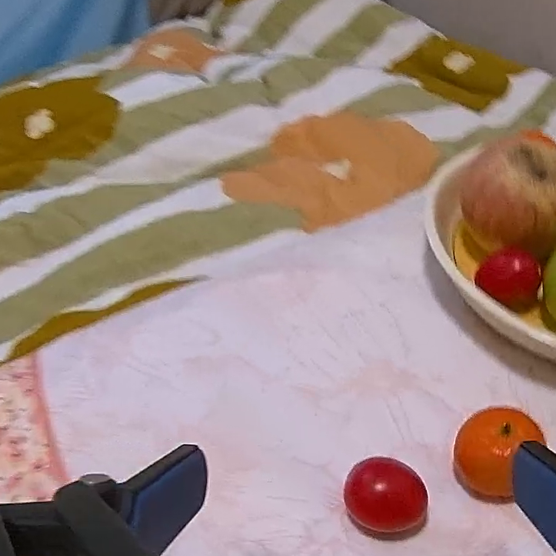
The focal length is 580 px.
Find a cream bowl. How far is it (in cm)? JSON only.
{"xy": [548, 339], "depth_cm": 25.2}
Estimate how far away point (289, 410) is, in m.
0.264
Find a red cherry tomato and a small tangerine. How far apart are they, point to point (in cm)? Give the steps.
Red cherry tomato: at (384, 494), depth ~ 21.1 cm
Small tangerine: at (494, 451), depth ~ 22.0 cm
Offset in the image plane ~ 4.6 cm
Depth offset = 22.0 - 21.1 = 0.9 cm
Straight-line distance = sqrt(offset in the image plane**2 + depth offset**2) = sqrt(4.6**2 + 0.9**2) = 4.7 cm
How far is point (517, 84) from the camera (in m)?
0.828
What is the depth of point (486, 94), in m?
0.854
